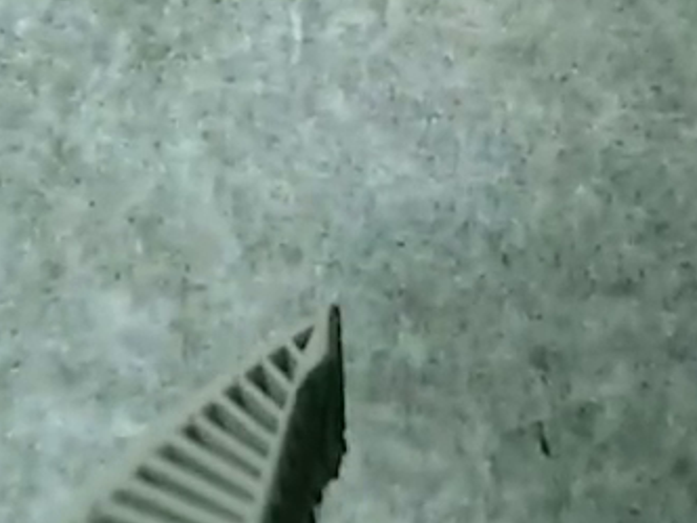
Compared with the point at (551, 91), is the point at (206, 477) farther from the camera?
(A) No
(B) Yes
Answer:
A
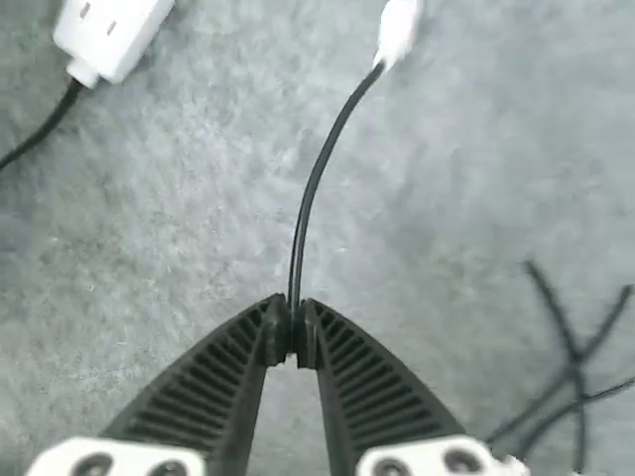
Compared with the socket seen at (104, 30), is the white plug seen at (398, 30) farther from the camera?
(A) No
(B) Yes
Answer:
B
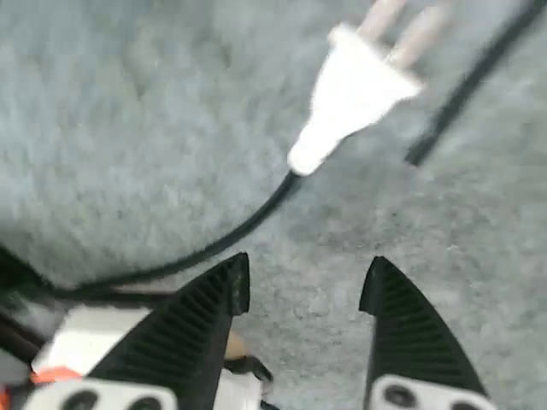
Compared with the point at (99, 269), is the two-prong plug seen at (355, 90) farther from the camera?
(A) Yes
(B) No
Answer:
B
